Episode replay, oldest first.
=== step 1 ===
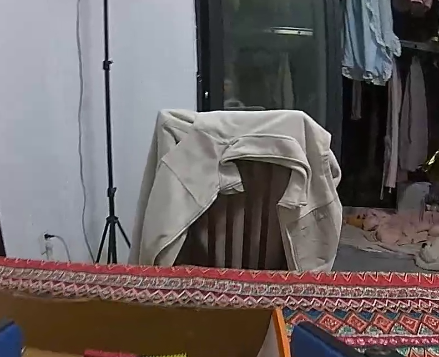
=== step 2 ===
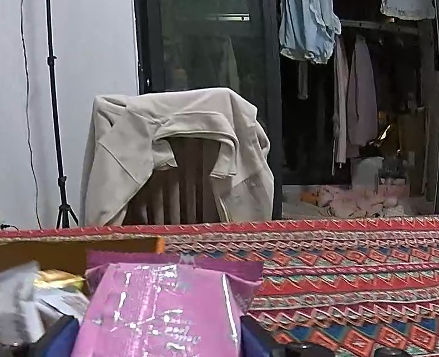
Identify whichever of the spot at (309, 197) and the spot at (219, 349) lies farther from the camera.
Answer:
spot at (309, 197)
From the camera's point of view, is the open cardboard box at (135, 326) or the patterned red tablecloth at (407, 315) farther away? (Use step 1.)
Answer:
patterned red tablecloth
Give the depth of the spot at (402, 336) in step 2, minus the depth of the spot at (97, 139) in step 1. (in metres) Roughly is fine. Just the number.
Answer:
-1.4
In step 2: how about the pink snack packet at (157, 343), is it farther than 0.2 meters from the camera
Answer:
no
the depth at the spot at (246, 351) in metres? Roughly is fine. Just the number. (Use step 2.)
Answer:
0.1
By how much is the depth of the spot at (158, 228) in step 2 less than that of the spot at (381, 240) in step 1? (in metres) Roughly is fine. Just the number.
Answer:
2.3
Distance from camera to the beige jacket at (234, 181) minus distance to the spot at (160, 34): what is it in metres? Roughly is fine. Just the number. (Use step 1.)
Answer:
-0.6
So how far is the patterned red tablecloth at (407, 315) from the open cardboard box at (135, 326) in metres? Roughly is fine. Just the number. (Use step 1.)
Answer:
0.4
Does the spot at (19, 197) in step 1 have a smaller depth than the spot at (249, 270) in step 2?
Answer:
no
